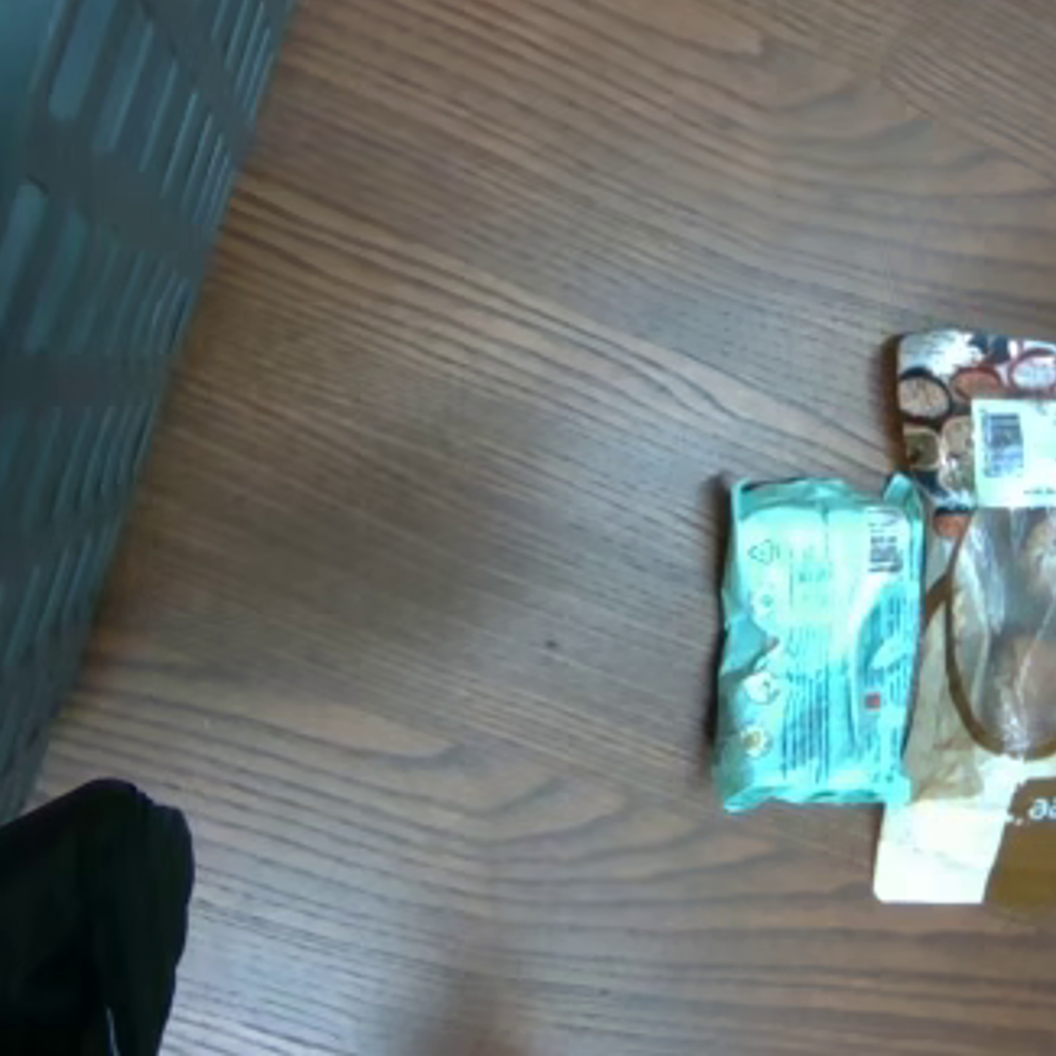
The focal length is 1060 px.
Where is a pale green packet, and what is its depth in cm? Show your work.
Pixel: (826, 540)
Edge pixels: (812, 801), (826, 483)
Size in pixels = √((826 − 812)² + (801 − 483)²) = 318 px
True size ≈ 11.4 cm
Distance from the camera = focal length × true size / size in pixels = 1060 × 11.4 / 318 = 38.0 cm
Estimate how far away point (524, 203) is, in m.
0.377
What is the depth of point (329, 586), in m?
0.372
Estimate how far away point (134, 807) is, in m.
0.092
